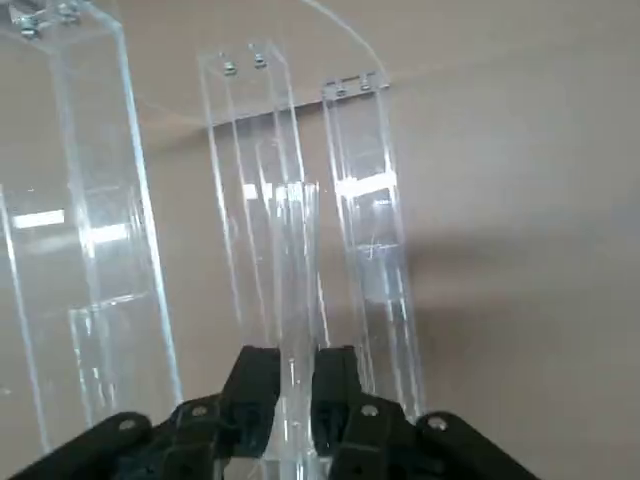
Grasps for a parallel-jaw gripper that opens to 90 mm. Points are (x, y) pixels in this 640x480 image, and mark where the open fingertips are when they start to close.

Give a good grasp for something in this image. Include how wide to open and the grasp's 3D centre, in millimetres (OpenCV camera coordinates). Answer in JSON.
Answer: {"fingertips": [[136, 247], [175, 236]], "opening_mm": 42, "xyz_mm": [-149, -2, 343]}

